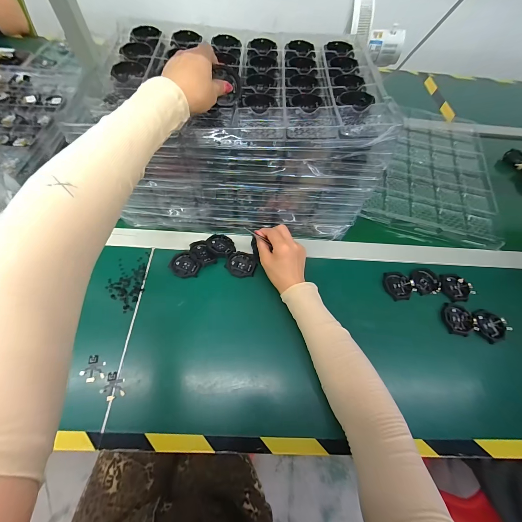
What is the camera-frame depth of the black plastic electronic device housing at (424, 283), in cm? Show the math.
Opposite edges: (410, 279), (438, 279)
Physical span parallel to the image plane ≈ 5.2 cm
Span in the image = 438 − 410 = 28 px
Focal length ≈ 250 px
Depth = focal length × physical span / span in the image = 250 × 5.2 / 28 = 46.4 cm
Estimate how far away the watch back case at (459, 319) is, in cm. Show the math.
Opposite edges: (441, 319), (473, 319)
Physical span parallel to the image plane ≈ 5.6 cm
Span in the image = 473 − 441 = 32 px
Depth = focal length × physical span / span in the image = 250 × 5.6 / 32 = 43.8 cm
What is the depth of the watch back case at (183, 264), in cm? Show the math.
Opposite edges: (169, 265), (201, 265)
Physical span parallel to the image plane ≈ 5.7 cm
Span in the image = 201 − 169 = 32 px
Depth = focal length × physical span / span in the image = 250 × 5.7 / 32 = 44.5 cm
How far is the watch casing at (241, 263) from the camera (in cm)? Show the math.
Opposite edges: (225, 264), (257, 264)
Physical span parallel to the image plane ≈ 5.7 cm
Span in the image = 257 − 225 = 32 px
Depth = focal length × physical span / span in the image = 250 × 5.7 / 32 = 44.5 cm
